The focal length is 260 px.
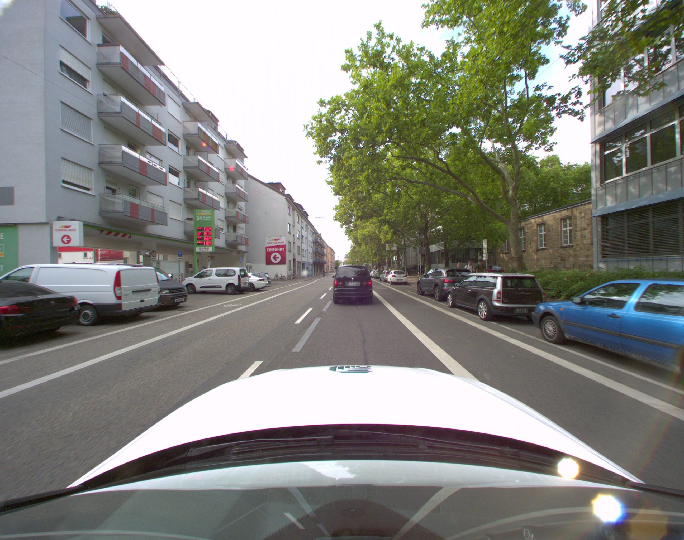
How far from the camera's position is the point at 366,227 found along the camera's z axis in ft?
161

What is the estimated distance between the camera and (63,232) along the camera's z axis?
1239cm

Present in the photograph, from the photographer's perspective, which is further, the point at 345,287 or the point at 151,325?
the point at 345,287

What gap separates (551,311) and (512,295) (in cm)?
190

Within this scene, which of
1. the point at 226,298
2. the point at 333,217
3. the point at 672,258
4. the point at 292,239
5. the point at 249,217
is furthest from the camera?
the point at 292,239

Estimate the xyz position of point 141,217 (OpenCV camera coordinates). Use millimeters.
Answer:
(-12732, -3136, 15850)

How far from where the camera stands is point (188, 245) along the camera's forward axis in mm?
23130

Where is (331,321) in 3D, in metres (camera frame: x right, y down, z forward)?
(-0.44, 1.53, 7.58)

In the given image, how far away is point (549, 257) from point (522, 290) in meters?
30.0

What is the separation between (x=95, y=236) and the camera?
54.9ft

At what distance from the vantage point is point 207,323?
7629mm

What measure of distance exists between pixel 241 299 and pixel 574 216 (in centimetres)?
3301

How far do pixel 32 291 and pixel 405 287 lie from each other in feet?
63.7

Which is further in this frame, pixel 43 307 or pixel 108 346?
pixel 43 307

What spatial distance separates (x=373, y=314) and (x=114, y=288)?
808 cm

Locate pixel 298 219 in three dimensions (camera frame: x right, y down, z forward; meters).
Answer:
(-9.15, -9.17, 48.57)

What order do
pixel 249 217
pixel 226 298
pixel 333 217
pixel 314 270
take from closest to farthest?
pixel 226 298
pixel 333 217
pixel 249 217
pixel 314 270

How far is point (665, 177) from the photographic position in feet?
34.4

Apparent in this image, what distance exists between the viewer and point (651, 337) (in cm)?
351

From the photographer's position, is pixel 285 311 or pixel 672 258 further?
pixel 672 258

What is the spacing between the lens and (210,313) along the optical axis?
31.8ft

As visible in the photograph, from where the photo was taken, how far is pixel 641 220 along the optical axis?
11.5 meters

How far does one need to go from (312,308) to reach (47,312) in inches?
276
